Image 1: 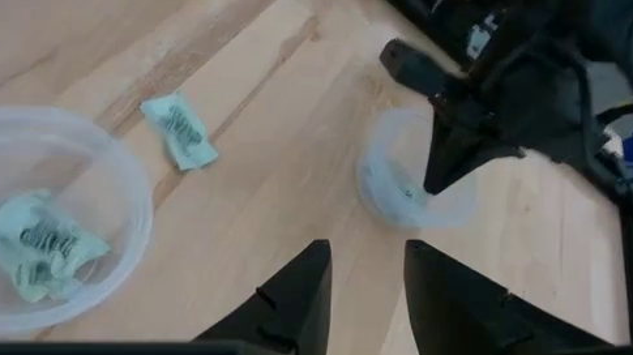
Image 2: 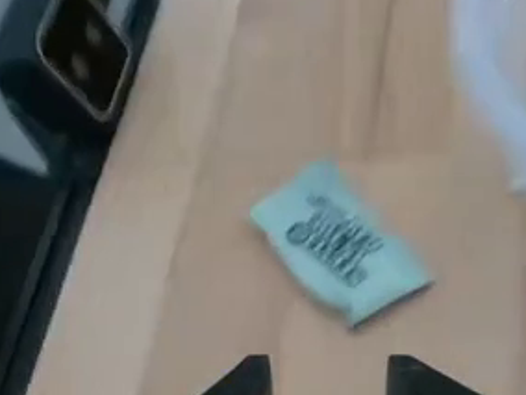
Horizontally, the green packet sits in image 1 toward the left.
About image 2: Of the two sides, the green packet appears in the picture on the right.
